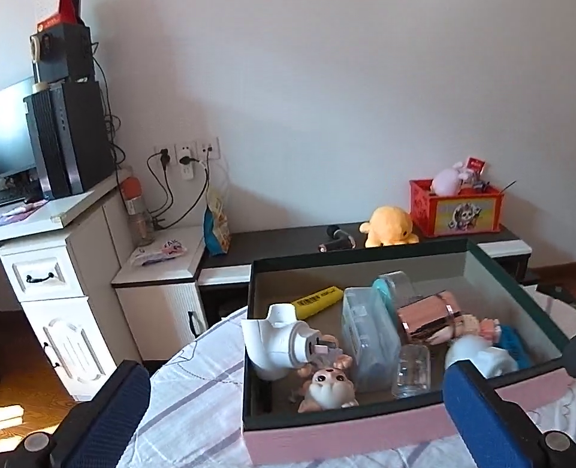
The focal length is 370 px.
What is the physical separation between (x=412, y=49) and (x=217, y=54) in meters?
0.721

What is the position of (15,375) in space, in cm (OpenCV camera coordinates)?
(-125.8, 62.0, 125.9)

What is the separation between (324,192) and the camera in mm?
1419

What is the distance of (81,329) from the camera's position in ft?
3.297

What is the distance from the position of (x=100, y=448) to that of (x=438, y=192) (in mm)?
1356

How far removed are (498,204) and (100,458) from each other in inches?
56.57

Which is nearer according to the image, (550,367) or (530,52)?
(550,367)

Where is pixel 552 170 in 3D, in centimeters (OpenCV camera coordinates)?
(124.0, -32.2, 139.6)

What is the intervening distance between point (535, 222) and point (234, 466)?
177.7 cm

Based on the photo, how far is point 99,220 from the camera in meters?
1.086

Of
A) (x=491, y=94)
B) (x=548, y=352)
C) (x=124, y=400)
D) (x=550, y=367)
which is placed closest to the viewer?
(x=124, y=400)

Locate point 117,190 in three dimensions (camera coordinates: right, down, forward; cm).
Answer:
(-61.7, -16.5, 123.4)

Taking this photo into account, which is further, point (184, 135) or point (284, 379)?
point (184, 135)

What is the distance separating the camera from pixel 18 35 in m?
1.101

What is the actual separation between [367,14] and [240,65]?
50.7 cm

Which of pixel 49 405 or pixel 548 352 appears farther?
pixel 49 405

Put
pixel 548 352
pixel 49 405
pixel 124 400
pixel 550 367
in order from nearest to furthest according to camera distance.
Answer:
pixel 124 400, pixel 550 367, pixel 548 352, pixel 49 405

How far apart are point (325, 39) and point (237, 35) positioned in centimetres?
31.6

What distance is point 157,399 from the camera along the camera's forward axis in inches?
11.90

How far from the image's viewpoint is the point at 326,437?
0.229 metres

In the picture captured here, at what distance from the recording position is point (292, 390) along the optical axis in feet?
0.978

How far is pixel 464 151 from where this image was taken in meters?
1.369

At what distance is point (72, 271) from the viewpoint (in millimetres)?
916
